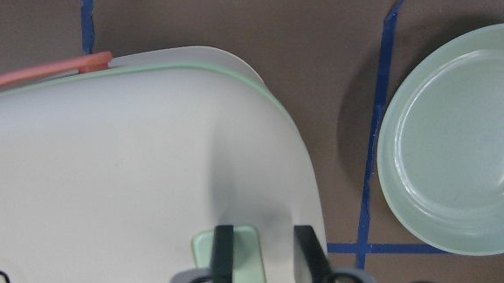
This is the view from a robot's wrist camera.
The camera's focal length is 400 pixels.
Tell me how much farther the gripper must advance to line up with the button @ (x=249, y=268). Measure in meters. 0.007
